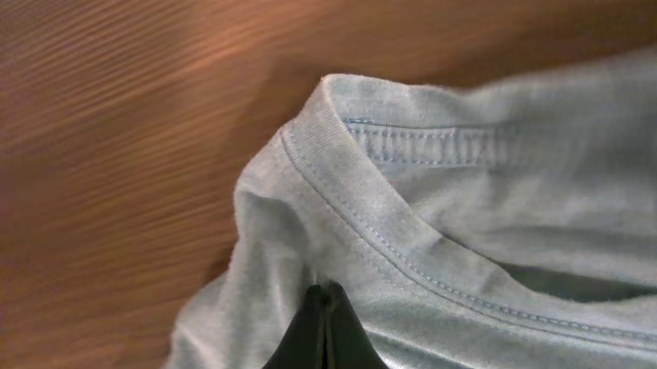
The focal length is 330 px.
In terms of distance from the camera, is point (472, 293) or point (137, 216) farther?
point (137, 216)

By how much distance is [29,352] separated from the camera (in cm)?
12.9

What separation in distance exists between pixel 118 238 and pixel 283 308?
2.62 inches

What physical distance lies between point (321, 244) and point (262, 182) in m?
0.03

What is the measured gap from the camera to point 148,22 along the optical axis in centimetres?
11.2

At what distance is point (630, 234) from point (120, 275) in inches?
6.17

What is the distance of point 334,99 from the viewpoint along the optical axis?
9.2 cm

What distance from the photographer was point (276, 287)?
0.10m

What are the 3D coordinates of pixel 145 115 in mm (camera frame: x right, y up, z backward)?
(-63, 24, -114)

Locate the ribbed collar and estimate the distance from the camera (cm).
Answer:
(339, 185), 9.1 cm

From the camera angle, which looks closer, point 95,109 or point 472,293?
point 472,293

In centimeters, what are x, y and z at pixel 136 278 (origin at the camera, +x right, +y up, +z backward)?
(-6.9, -3.3, -11.7)

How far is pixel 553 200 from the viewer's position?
0.282 feet

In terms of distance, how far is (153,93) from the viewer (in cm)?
11.3

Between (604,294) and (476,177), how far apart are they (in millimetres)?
45

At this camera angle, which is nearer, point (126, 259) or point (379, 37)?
point (379, 37)

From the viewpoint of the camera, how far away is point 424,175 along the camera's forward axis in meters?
0.09

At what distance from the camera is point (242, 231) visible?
0.332ft
